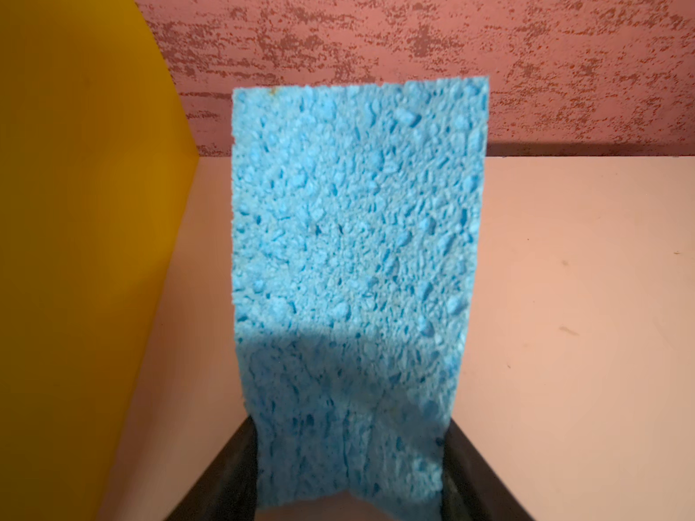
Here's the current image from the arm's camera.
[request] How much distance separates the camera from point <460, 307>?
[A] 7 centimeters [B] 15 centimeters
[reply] A
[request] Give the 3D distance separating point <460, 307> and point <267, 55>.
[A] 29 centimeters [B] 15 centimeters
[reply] A
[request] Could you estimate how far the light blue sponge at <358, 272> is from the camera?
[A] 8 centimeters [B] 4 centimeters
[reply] A
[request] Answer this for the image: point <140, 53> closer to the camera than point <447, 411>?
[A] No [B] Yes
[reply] A
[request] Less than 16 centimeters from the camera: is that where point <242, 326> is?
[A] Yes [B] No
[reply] A
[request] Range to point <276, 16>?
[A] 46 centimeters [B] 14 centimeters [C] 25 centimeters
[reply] C
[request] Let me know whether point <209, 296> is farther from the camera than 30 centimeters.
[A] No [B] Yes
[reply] A
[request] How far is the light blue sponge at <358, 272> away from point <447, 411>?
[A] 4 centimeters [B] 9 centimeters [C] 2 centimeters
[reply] A
